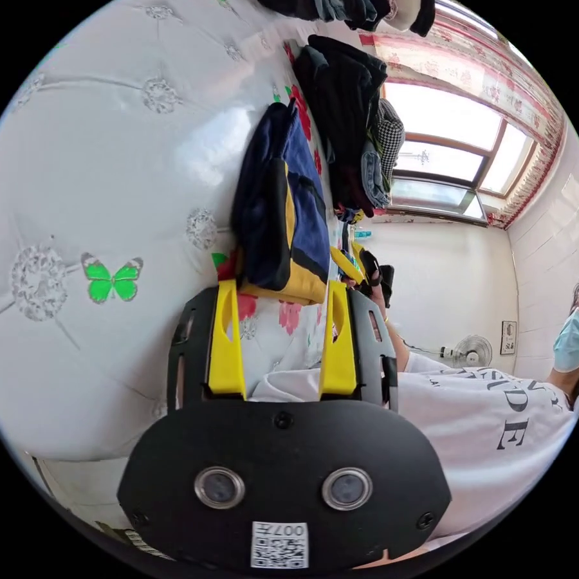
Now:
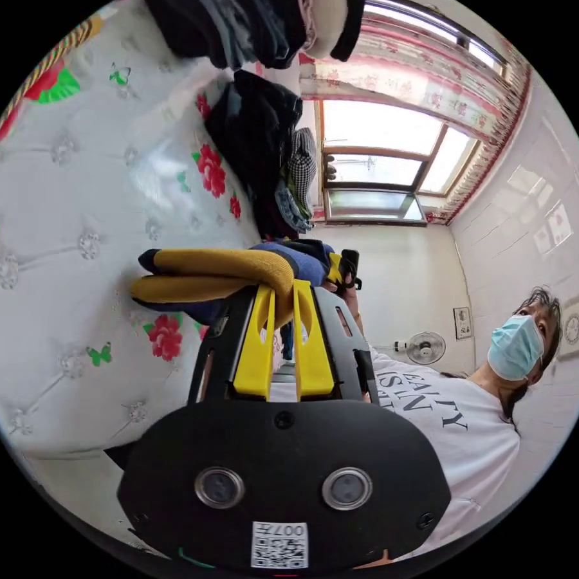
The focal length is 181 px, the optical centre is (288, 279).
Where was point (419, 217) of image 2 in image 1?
[479, 215]
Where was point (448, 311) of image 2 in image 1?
[497, 323]
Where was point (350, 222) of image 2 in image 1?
[412, 213]
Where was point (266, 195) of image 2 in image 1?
[348, 157]
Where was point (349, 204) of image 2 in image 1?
[410, 195]
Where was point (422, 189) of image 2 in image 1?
[483, 187]
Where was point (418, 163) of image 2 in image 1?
[480, 157]
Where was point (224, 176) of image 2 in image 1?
[309, 124]
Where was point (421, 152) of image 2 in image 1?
[482, 146]
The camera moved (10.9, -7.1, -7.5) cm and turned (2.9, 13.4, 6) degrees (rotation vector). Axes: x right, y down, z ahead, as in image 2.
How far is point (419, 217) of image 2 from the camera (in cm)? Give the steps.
Same point in image 1: (479, 215)
Lens distortion: too large to triangulate
Depth by eye: about 183.6 cm
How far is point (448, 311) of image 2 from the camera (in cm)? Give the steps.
Same point in image 1: (497, 323)
Lens distortion: too large to triangulate
Depth by eye: about 169.5 cm
